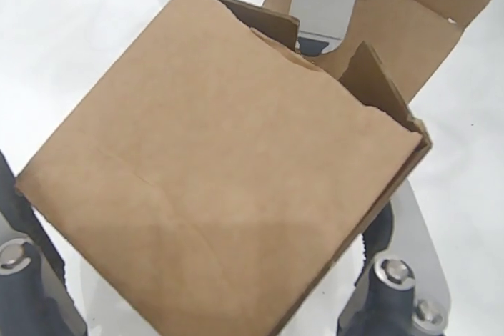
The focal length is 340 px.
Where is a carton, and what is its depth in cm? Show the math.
Pixel: (204, 122)
Endpoints: (155, 18), (382, 207)
Span in the image = √((382 - 155)² + (207 - 18)²) = 295 px
Physical span ≈ 8.6 cm
Depth = focal length · physical span / span in the image = 340 · 8.6 / 295 = 9.9 cm
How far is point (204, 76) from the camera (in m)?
0.104
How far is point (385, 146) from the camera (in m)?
0.092
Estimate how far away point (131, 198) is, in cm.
9.5
